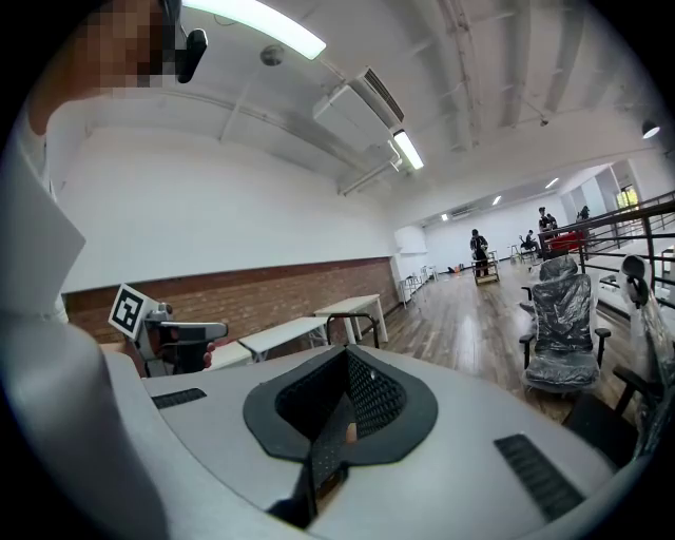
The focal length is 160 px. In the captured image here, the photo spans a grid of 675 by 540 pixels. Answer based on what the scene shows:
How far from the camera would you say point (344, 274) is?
2712 mm

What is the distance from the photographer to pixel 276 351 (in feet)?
5.161

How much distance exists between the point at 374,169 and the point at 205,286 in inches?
112.95

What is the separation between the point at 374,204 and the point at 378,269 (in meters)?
1.787

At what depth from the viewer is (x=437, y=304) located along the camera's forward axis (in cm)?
334.7

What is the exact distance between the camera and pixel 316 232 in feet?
7.385

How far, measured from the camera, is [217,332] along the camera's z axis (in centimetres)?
20.5

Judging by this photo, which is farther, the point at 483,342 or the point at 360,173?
the point at 360,173

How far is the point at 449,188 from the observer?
3.102 metres

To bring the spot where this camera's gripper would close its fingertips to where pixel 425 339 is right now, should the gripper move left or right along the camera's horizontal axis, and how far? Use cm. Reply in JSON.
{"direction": "right", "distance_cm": 111.5}

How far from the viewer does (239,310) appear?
4.595 ft

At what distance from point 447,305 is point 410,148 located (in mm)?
3073

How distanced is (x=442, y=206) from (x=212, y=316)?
4517 mm

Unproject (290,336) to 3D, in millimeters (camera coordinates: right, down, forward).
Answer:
(-440, 535, 1178)

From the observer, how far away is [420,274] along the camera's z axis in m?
5.527

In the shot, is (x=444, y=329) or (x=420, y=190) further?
(x=420, y=190)

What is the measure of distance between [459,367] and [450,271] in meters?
5.076

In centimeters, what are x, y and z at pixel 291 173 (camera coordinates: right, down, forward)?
(-80.3, -143.1, 208.8)

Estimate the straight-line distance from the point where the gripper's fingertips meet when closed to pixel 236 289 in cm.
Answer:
171.9

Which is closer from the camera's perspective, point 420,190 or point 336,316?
point 336,316

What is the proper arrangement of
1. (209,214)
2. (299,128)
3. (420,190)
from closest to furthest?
1. (209,214)
2. (299,128)
3. (420,190)

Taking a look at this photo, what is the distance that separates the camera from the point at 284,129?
5.025 feet

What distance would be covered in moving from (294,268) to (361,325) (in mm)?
1574

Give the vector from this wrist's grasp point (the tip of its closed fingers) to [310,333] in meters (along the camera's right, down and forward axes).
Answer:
(-0.405, 0.697, 1.664)

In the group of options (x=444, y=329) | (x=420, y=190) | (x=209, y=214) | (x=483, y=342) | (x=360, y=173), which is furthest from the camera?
(x=420, y=190)

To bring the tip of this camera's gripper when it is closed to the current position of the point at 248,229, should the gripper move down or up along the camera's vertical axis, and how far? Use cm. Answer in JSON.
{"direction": "up", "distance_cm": 47.8}

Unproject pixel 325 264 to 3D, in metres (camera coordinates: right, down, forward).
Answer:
(-0.314, -0.087, 2.435)
